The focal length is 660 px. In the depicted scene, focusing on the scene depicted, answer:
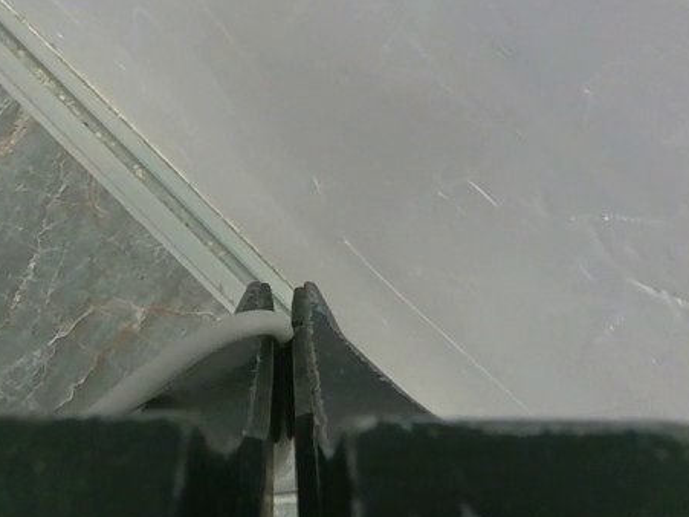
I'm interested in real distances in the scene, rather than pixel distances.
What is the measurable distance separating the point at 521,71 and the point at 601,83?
19 millimetres

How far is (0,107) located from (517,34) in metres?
0.258

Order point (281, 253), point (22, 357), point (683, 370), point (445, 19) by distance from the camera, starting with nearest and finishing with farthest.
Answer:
1. point (445, 19)
2. point (683, 370)
3. point (22, 357)
4. point (281, 253)

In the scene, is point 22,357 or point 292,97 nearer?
point 292,97

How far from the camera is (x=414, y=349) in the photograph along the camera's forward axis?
0.292 metres

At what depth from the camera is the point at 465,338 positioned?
26.3 centimetres

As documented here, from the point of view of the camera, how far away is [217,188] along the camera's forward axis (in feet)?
1.040

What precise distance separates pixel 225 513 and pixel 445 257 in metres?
0.192

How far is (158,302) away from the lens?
0.984ft

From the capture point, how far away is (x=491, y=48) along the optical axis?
163mm

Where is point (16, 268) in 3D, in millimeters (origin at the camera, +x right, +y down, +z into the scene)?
(-147, 5, 285)

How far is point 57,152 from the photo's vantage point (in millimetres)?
308

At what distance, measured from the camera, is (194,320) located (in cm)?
30.2

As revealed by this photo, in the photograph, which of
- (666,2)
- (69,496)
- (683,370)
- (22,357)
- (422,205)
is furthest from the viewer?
(22,357)

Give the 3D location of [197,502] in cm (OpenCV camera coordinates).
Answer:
(-0.9, 1.5, 4.0)

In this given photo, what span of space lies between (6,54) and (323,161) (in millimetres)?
193

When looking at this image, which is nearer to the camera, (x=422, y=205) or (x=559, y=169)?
(x=559, y=169)

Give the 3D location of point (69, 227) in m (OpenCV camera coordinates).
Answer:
(-0.129, -0.015, 0.299)

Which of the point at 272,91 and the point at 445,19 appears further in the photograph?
the point at 272,91

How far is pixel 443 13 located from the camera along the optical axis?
0.165 m

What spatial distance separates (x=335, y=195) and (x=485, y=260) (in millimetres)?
64

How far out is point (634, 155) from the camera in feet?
0.521

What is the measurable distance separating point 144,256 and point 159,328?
0.115 feet
